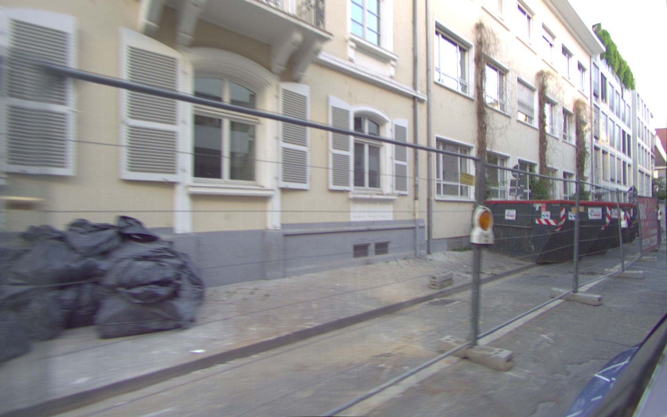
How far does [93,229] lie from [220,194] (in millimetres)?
2095

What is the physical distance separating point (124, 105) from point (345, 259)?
218 inches

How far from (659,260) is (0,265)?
48.7 feet

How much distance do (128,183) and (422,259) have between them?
7.75 meters

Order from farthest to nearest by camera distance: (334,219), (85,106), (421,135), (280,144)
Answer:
(421,135)
(334,219)
(280,144)
(85,106)

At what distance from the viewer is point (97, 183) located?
5.19 metres

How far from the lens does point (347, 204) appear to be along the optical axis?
867 centimetres

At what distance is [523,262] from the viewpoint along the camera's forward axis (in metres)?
9.97

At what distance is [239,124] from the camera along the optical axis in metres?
8.05

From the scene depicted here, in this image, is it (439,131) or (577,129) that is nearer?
(439,131)

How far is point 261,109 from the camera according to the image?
1.76 metres

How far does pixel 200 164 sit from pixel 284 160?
14.7 ft

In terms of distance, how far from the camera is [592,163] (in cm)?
2558

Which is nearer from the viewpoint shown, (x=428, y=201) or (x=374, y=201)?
(x=374, y=201)

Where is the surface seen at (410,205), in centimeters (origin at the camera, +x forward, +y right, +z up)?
(1044, 245, -2)

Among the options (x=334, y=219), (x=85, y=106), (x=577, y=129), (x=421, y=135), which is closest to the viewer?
(x=85, y=106)

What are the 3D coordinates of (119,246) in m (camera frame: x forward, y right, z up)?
(4.85, -2.94, -0.57)

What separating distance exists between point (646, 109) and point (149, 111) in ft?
200

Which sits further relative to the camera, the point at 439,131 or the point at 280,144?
the point at 439,131

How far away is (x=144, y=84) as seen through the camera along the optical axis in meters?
1.46

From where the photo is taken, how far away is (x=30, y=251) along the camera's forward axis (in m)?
4.56

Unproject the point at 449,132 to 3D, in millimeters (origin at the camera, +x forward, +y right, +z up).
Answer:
(12312, 4311, 2462)

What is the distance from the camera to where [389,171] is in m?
9.76
